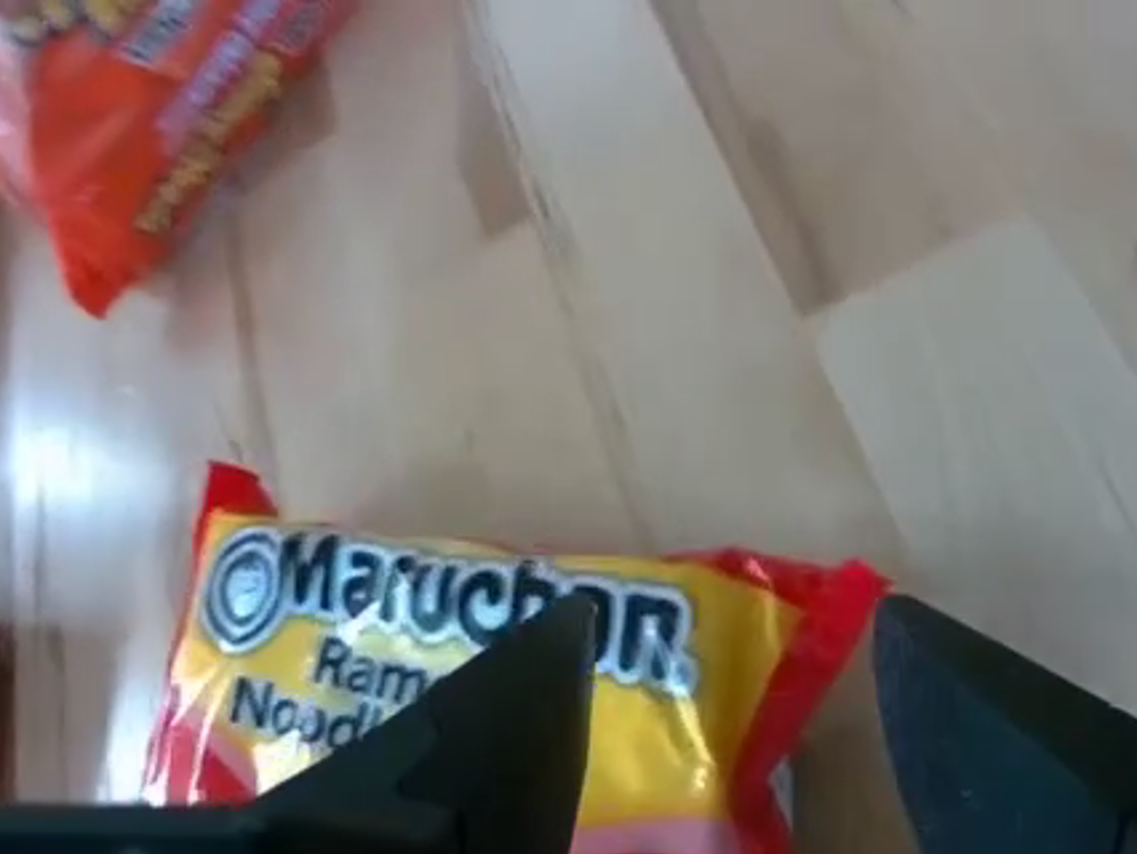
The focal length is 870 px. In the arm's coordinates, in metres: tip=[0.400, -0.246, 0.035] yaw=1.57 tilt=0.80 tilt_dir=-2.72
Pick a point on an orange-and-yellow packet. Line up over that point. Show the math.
Orange-and-yellow packet: at (703, 761)
Spot straight below the gripper: (779, 655)
Offset right in the image: about -0.010 m
Offset up in the image: about -0.014 m
Image right, in the arm's axes = (cos(yaw), sin(yaw)) = (cos(1.57), sin(1.57)) = (0.001, 1.000)
Image up, in the arm's axes = (-sin(yaw), cos(yaw)) = (-1.000, 0.001)
Move = offset right * image right + offset up * image up = -0.010 * (0.001, 1.000) + (-0.014) * (-1.000, 0.001) = (0.014, -0.010) m
New position = tip + move = (0.400, -0.246) + (0.014, -0.010) = (0.414, -0.256) m
Distance to move = sqrt(0.014^2 + (-0.010)^2) = 0.017 m
Already lined up (within 0.02 m)? 0.017 < 0.02, so yes
